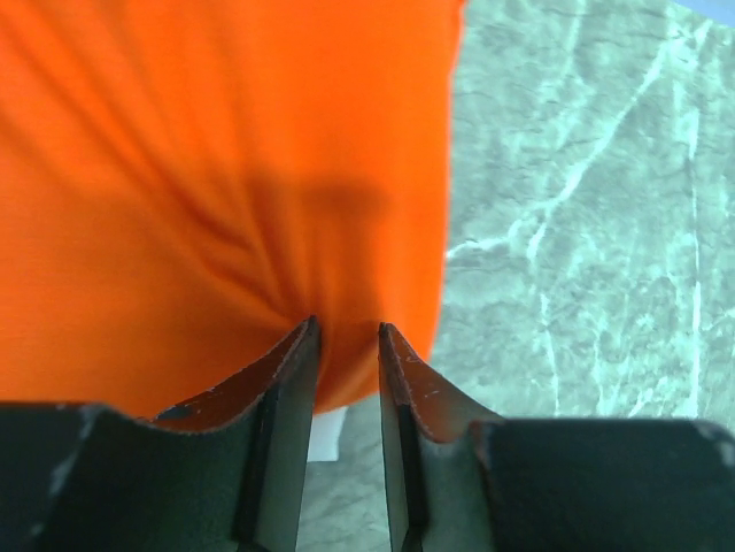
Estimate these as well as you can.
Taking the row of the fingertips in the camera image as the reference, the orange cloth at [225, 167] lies above it.
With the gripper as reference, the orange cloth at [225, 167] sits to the left.
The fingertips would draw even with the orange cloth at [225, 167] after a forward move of 3.9cm.
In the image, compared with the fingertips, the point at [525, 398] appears lower.
